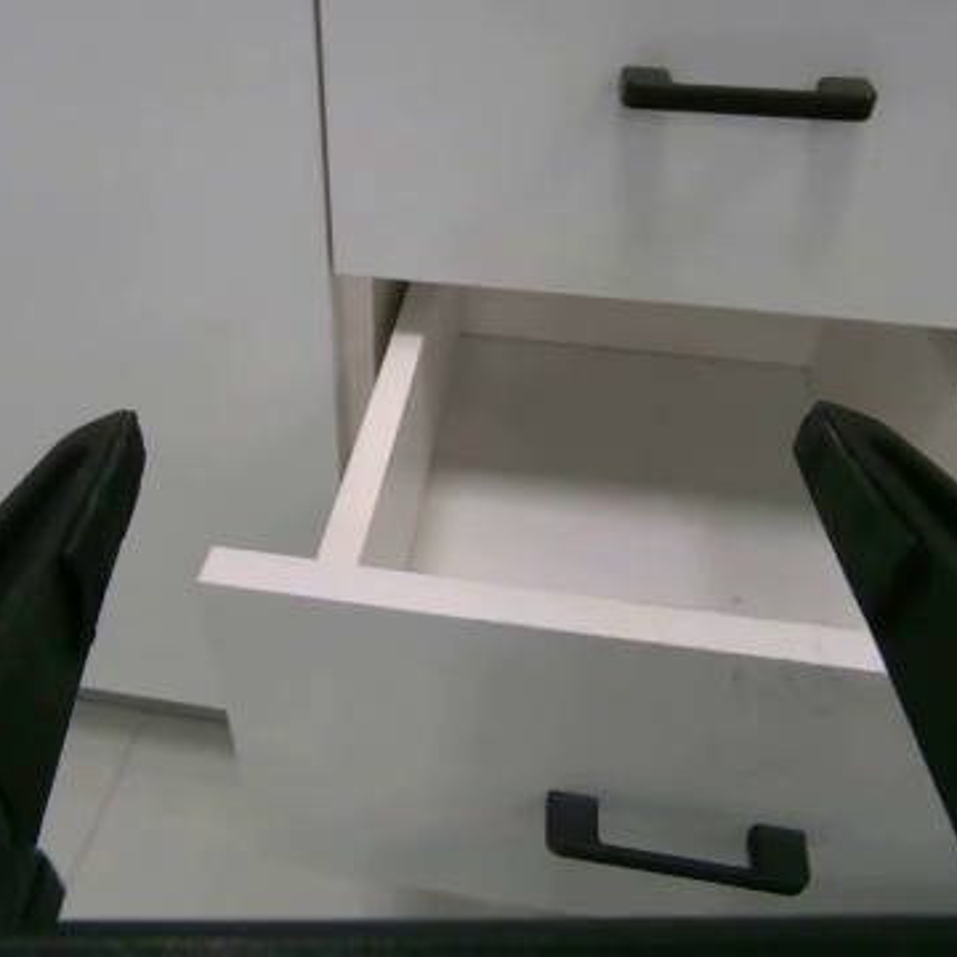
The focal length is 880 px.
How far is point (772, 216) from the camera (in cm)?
40.4
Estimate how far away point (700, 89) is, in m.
0.36
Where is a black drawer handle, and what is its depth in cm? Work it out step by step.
Pixel: (838, 102)
Endpoints: (620, 88), (872, 101)
Apparent span = sqrt((872 - 620)^2 + (101 - 88)^2) = 252 px
True span ≈ 10.0 cm
Depth = focal length * true span / apparent span = 880 * 10.0 / 252 = 34.9 cm
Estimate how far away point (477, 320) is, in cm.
69.6
